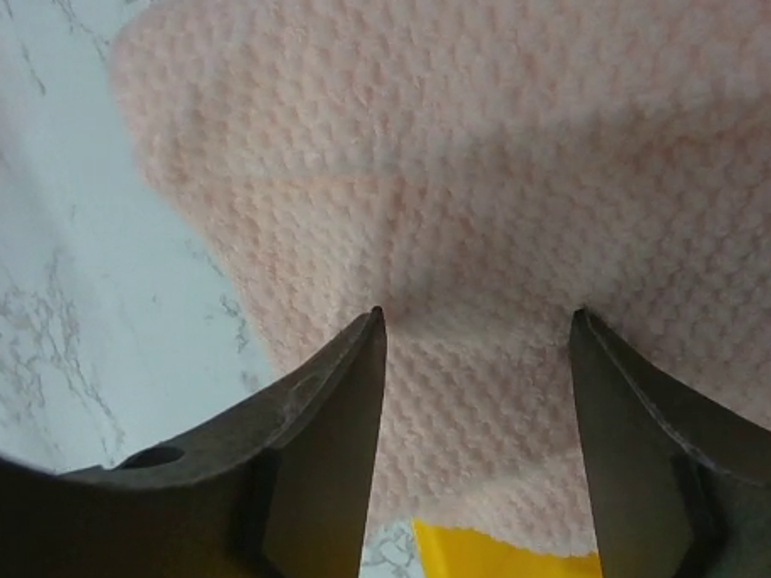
**Question:** What advance is still needed to bring the fingertips level with the towel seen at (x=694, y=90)? A rough figure will do. Answer in a sentence.
**Answer:** That'd be 1 cm.

**Question:** Which way to the towel from the tool tip, left or right? Tell me briefly.
**Answer:** Right!

